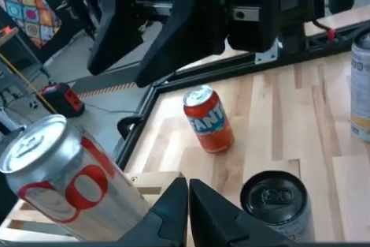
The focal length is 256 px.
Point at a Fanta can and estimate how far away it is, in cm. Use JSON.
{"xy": [209, 118], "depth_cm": 43.4}
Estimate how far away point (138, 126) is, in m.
0.660
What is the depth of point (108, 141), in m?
2.355
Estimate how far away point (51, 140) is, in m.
0.166
